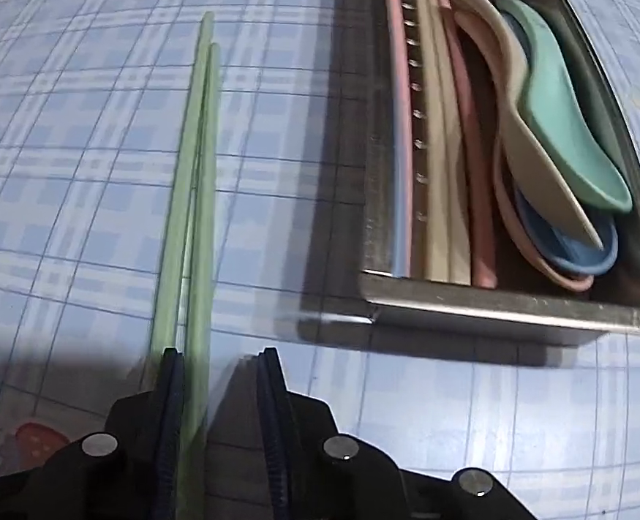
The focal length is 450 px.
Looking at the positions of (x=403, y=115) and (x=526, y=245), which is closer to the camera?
(x=526, y=245)

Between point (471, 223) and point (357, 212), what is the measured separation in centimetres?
4.1

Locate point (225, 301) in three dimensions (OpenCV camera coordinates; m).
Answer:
(-0.030, 0.013, 0.140)

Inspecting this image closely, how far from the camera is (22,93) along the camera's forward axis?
17.7cm

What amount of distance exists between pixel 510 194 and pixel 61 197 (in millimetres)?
164

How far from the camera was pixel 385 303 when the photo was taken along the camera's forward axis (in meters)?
0.100

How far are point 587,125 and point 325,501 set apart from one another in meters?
0.153

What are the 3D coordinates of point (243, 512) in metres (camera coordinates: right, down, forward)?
(-0.018, 0.073, 0.114)

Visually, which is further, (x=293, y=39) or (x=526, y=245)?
(x=293, y=39)

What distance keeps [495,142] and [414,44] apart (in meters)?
0.073

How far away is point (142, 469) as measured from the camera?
0.068 meters

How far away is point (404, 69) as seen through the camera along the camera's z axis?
0.179m

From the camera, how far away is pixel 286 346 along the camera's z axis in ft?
0.444

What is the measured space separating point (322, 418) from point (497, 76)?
14.5 cm

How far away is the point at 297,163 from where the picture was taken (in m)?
0.163

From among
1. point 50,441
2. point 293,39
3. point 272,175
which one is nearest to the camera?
point 50,441

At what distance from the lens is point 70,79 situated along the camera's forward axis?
0.593 ft

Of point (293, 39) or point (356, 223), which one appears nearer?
point (356, 223)

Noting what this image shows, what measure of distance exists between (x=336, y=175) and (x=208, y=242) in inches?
2.06

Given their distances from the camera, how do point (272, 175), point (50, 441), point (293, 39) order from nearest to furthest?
point (50, 441), point (272, 175), point (293, 39)

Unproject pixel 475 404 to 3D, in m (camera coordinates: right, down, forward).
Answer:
(0.050, 0.044, 0.130)

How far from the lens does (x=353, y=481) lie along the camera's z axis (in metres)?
0.071

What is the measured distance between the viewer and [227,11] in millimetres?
202
